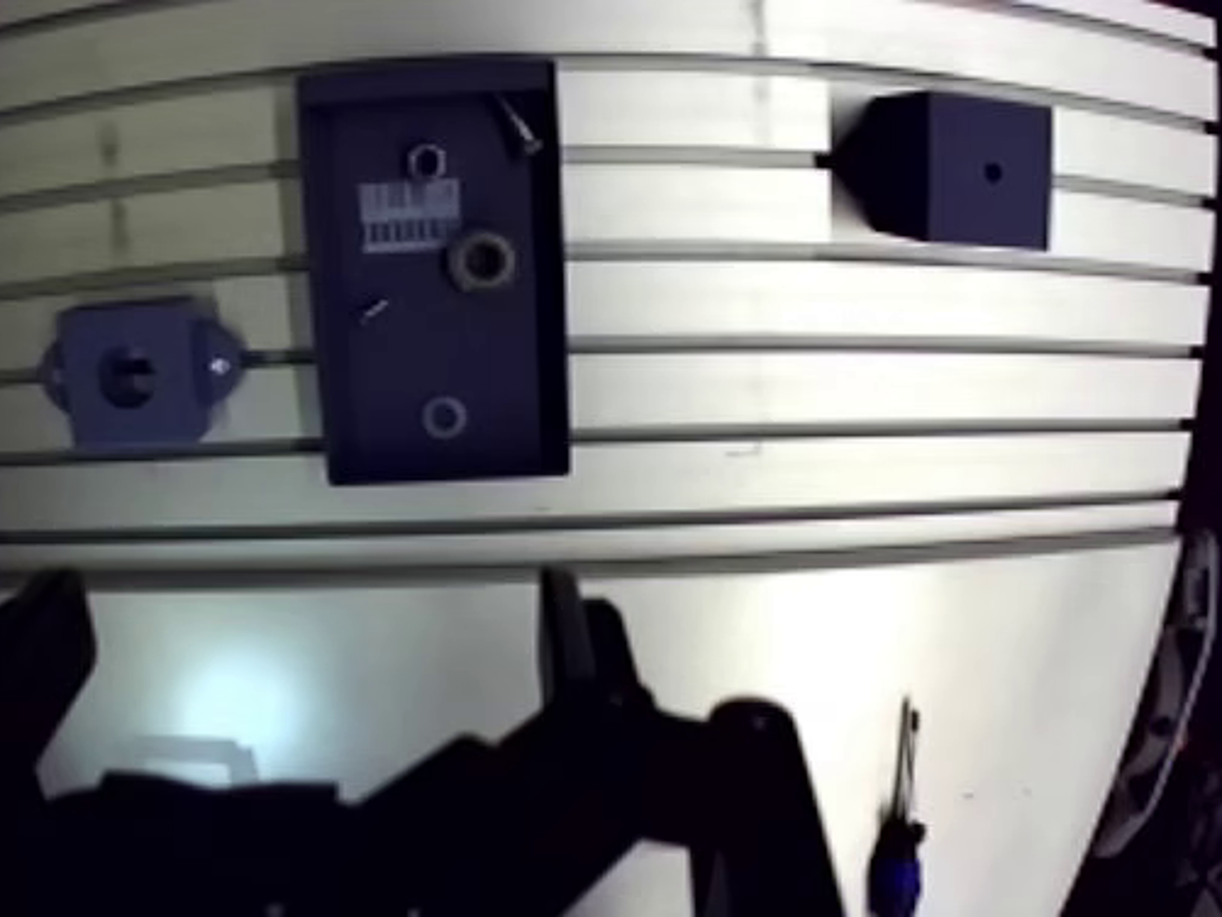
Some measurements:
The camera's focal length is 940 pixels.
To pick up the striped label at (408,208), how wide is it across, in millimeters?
~34 millimeters
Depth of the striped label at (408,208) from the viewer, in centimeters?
~45.8 centimeters
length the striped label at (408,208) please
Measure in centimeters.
~4.9 centimeters
